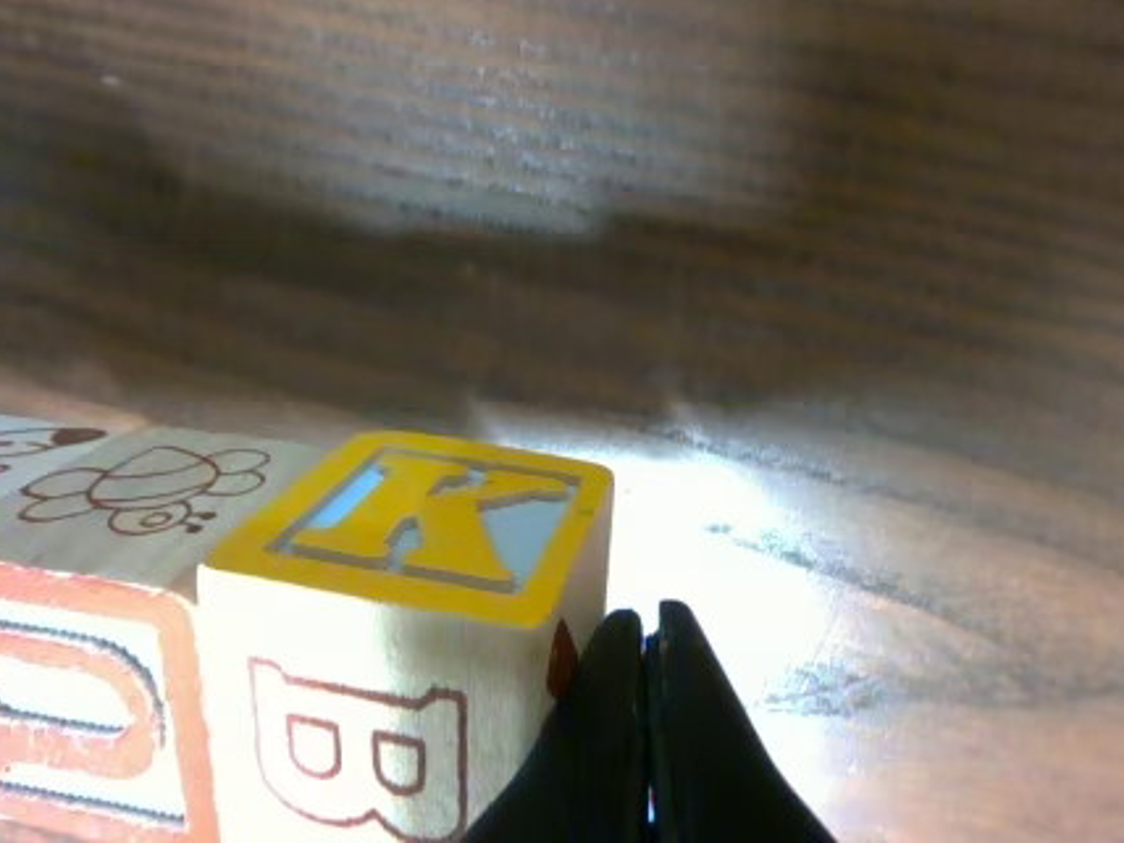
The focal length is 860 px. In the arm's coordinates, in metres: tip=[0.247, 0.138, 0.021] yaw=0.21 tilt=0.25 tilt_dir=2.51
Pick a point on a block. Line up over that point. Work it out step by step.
Block: at (405, 589)
Spot straight below the gripper: (667, 540)
Error right in the picture ≈ -0.016 m
Error up in the picture ≈ 0.021 m (measured in the arm's xy plane; from this camera angle, the point appears below the landing spot)
Picture right, in the arm's axes = (cos(yaw), sin(yaw)) = (cos(0.21), sin(0.21)) = (0.978, 0.208)
Picture up, in the arm's axes = (-sin(yaw), cos(yaw)) = (-0.208, 0.978)
Move = error right · picture right + error up · picture up = -0.016 · (0.978, 0.208) + 0.021 · (-0.208, 0.978) = (-0.020, 0.017) m
Goal = tip + move = (0.247, 0.138) + (-0.020, 0.017) = (0.227, 0.155) m
Length of the move = √((-0.020)² + 0.017²) = 0.026 m
Lined up before the move (within 0.02 m)? 0.026 ≥ 0.02, so no
